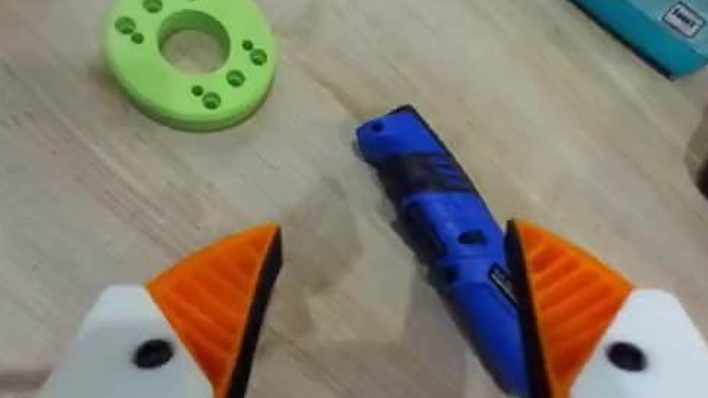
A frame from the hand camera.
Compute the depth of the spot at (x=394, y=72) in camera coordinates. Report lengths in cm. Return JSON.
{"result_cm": 35.7}
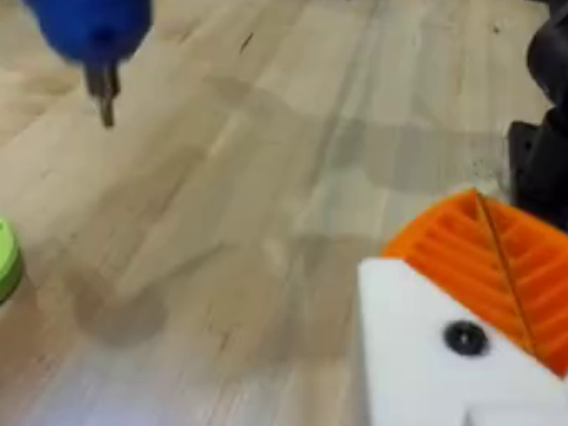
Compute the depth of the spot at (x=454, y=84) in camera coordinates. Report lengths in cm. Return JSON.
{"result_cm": 62.4}
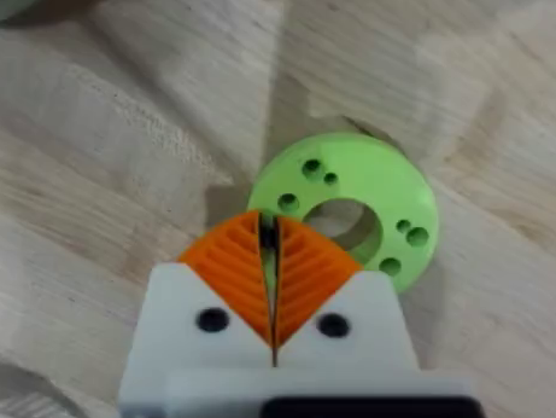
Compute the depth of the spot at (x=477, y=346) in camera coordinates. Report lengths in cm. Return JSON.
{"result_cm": 25.5}
